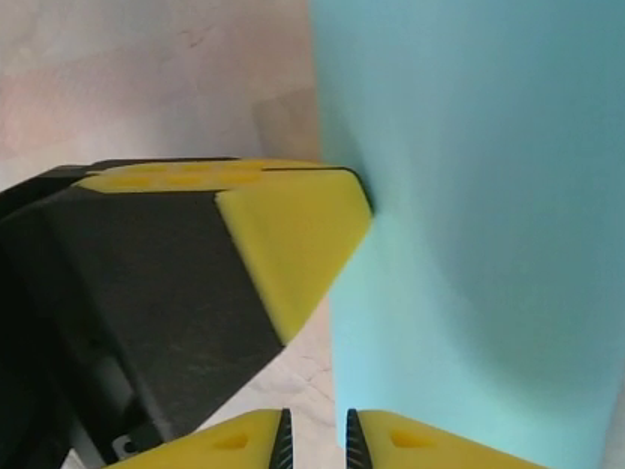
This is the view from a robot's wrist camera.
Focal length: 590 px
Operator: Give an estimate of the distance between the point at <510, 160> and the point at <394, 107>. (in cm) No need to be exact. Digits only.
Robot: 3
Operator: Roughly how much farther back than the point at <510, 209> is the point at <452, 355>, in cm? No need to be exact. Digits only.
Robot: 3
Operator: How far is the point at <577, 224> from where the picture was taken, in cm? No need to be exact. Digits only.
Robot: 11
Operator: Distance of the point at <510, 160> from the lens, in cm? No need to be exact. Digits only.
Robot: 11
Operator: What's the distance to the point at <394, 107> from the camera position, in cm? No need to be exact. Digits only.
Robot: 13
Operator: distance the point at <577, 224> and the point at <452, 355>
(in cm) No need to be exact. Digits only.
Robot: 5
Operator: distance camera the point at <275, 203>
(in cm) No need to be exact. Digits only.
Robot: 12
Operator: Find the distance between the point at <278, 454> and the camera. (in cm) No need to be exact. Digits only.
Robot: 8
